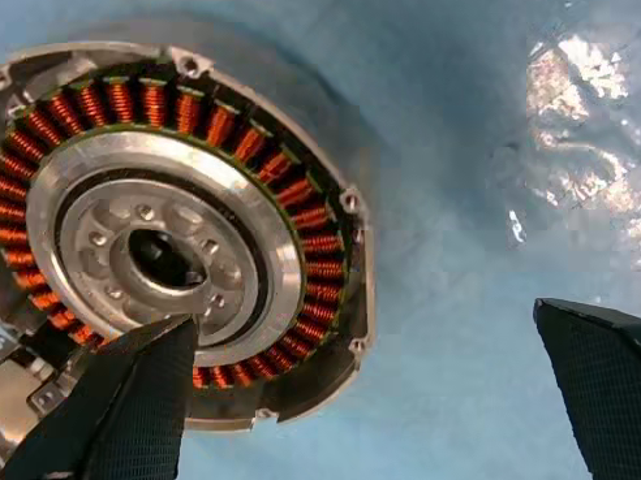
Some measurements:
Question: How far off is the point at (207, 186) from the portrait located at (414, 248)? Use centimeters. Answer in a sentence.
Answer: There isn't a portrait in this view.

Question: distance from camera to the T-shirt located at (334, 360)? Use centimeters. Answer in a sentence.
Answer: The camera can't see the T-shirt from here.

